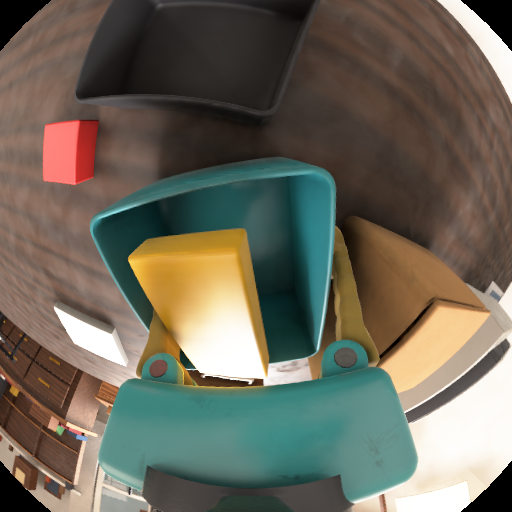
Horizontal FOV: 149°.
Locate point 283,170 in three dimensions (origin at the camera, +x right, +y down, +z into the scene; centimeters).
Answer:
(1.1, -3.3, 7.0)

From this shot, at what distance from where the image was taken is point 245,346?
9.3 cm

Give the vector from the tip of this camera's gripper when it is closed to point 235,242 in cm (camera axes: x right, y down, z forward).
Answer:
(-0.5, 0.0, -11.0)

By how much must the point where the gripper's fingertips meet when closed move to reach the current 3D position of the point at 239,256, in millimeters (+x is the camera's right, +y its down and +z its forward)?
(-3, 5, -112)

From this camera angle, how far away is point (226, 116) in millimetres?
110

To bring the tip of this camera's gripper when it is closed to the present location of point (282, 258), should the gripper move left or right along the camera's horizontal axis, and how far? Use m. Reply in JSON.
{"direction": "right", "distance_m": 0.028}

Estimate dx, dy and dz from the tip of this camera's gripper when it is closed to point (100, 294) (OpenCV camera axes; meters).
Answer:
(-0.227, 0.062, 0.047)

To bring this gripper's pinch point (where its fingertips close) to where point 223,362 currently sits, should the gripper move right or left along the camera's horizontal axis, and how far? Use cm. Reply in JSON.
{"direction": "left", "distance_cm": 1.7}

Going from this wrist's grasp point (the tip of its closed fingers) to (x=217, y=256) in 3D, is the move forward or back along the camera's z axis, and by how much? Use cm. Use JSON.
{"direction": "back", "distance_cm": 11.2}

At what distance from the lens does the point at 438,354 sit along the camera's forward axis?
0.10 meters

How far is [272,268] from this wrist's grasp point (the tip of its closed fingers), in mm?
35

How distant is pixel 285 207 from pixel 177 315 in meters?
0.12

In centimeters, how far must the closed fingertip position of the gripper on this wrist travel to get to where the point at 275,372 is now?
28.1

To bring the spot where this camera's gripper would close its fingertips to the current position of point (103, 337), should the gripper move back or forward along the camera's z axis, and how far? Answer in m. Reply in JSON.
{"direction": "forward", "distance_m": 0.078}

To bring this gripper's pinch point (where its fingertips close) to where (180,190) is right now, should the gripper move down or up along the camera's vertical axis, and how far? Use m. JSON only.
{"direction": "up", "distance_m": 0.021}

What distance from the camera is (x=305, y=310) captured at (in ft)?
0.54

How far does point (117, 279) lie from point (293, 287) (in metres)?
0.17

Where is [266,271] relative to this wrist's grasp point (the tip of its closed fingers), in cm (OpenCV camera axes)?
(1.3, 2.1, 2.4)

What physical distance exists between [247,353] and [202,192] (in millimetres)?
127

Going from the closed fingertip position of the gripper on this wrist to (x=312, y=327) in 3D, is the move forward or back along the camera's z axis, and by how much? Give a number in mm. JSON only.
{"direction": "back", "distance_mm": 33}
